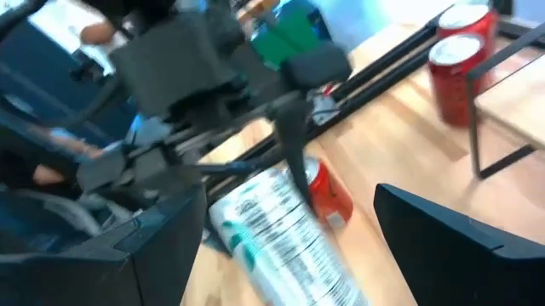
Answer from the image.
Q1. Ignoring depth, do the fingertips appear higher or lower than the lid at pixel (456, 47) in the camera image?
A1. lower

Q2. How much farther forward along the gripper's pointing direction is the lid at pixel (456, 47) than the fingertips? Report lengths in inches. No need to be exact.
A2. approx. 11in

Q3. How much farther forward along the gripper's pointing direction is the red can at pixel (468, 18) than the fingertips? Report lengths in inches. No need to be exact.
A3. approx. 12in

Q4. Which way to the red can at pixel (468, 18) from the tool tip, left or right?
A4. right

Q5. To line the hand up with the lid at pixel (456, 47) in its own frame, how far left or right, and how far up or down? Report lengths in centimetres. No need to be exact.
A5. right by 22cm; up by 6cm

